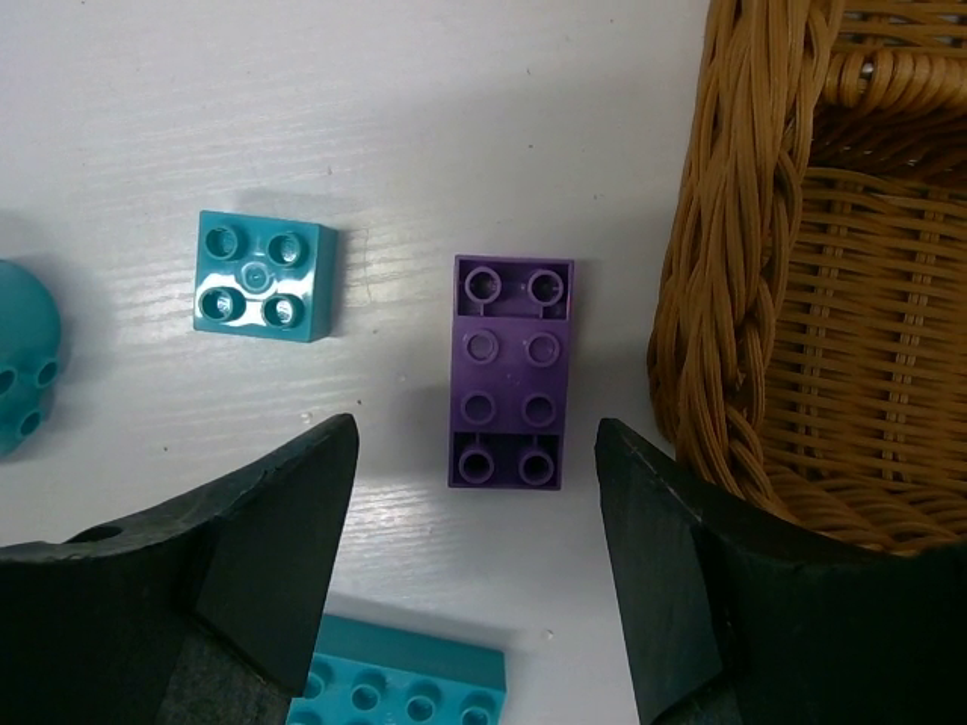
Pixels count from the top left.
Q1. For a robot that picked up the purple brick at (512, 370), which way would it carry it to reach the small teal brick at (260, 275), left or right in the frame?
A1. Left.

Q2. If the gripper moves 2.7 inches straight forward, do its fingertips undershoot the position level with the small teal brick at (260, 275)? (yes/no)
A2. No.

Q3. OK, so which way does the teal plate at (401, 681) need to be slid to line up with the gripper, left or right in this view?
A3. Right.

Q4. To put the teal plate at (401, 681) at the small teal brick at (260, 275), which way in the frame must it move? Answer with up or down.
A4. Up.

Q5. To get to the purple brick at (512, 370), what vertical direction in the photo does the teal plate at (401, 681) need to move in?
A5. Up.

